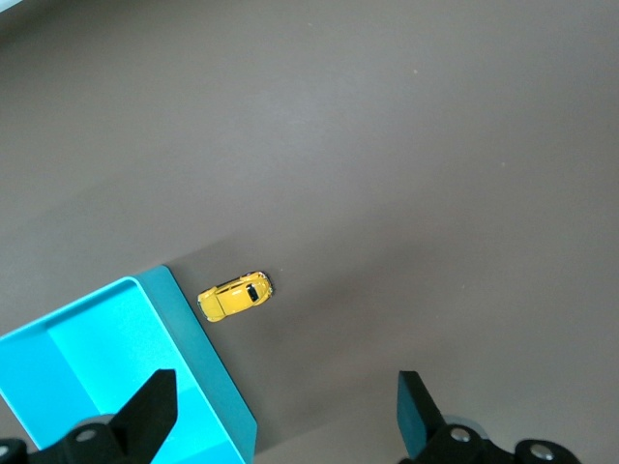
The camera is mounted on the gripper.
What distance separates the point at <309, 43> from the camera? 491 mm.
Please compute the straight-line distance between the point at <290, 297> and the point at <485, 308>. 287 mm.
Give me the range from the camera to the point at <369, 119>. 506 mm.
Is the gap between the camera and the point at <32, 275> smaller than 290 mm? Nope.
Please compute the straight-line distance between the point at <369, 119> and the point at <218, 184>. 228 mm.
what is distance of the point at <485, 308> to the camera 550 mm.
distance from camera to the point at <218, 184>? 526 mm.
